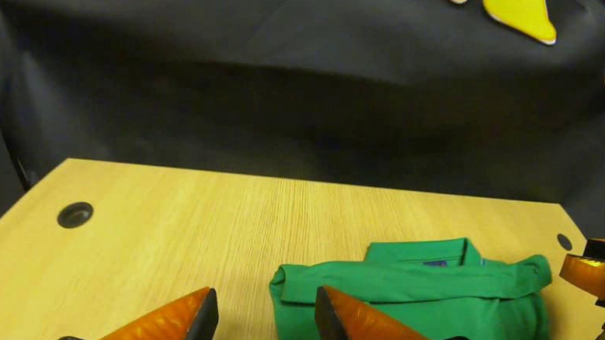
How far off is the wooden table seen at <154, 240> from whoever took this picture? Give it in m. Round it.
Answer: 0.24
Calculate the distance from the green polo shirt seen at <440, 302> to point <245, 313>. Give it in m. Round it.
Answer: 0.19
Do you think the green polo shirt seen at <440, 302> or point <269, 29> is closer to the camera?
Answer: green polo shirt seen at <440, 302>
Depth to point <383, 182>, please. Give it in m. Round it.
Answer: 0.37
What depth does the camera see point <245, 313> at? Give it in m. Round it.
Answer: 0.18
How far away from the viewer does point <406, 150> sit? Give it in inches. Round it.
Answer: 13
